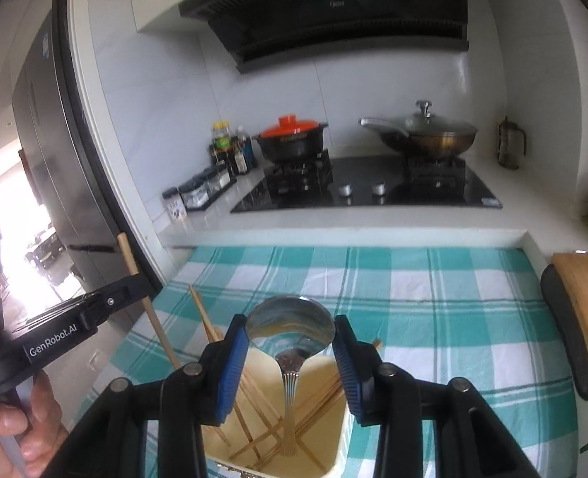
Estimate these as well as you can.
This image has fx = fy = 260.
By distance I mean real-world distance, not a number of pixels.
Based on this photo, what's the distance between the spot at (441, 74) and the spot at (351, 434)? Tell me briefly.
Around 1111 mm, point to point.

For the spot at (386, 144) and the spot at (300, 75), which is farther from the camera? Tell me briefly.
The spot at (300, 75) sits farther back.

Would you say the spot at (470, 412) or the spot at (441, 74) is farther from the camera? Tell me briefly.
The spot at (441, 74), by depth.

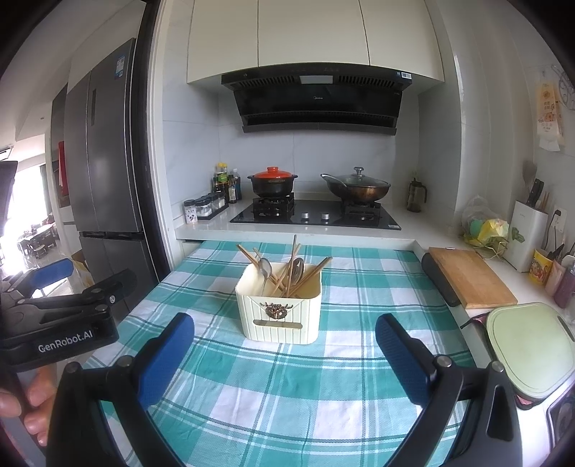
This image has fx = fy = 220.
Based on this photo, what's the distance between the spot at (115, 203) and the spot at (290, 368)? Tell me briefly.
Around 1129 mm, point to point.

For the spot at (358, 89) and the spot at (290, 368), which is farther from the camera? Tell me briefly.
The spot at (358, 89) sits farther back.

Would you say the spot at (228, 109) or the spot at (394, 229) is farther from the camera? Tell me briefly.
The spot at (228, 109), by depth.

